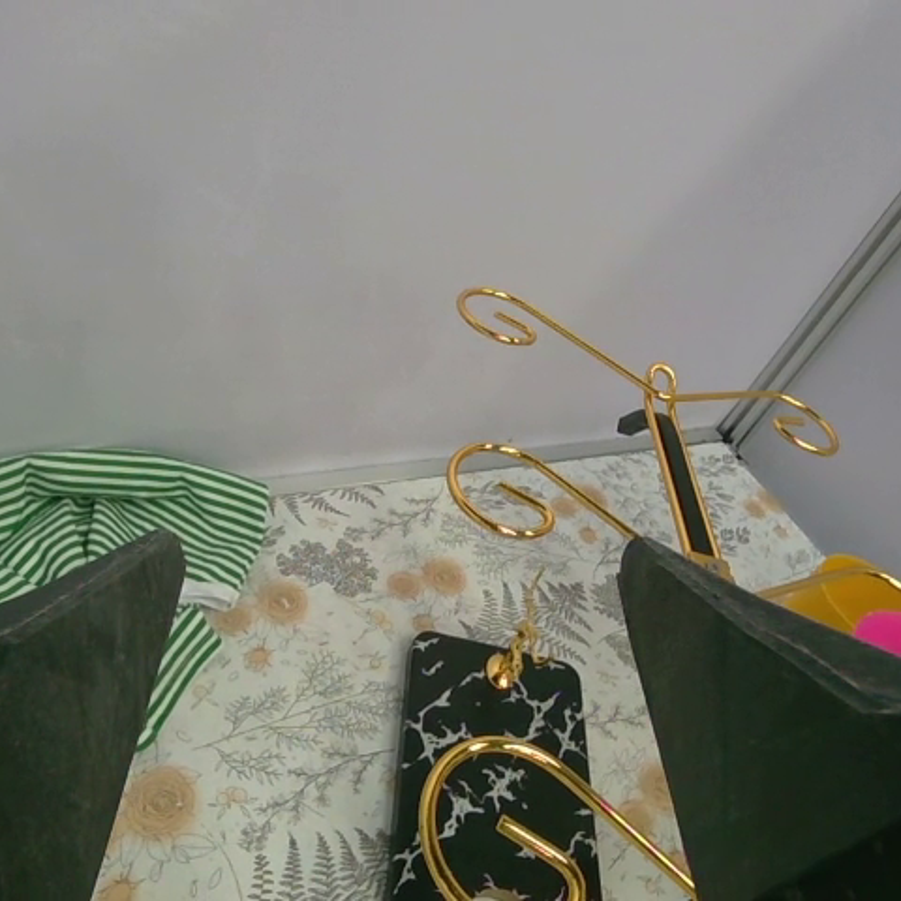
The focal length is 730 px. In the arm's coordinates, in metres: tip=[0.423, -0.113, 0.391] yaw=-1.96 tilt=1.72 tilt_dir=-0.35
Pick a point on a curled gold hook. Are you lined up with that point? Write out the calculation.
Curled gold hook: at (470, 749)
Where the gripper would land, going straight down: below the picture
Gap right in the picture ≈ 0.152 m
Gap up in the picture ≈ 0.148 m
Picture right, in the arm's axes = (cos(yaw), sin(yaw)) = (cos(-1.96), sin(-1.96)) = (-0.379, -0.925)
Picture up, in the arm's axes = (-sin(yaw), cos(yaw)) = (0.925, -0.379)
Move = gap right * picture right + gap up * picture up = 0.152 * (-0.379, -0.925) + 0.148 * (0.925, -0.379) = (0.079, -0.197) m
Target = tip + move = (0.423, -0.113) + (0.079, -0.197) = (0.502, -0.310) m
Length of the move = sqrt(0.079^2 + (-0.197)^2) = 0.212 m
Lined up (within 0.02 m)? 0.212 >= 0.02, so no
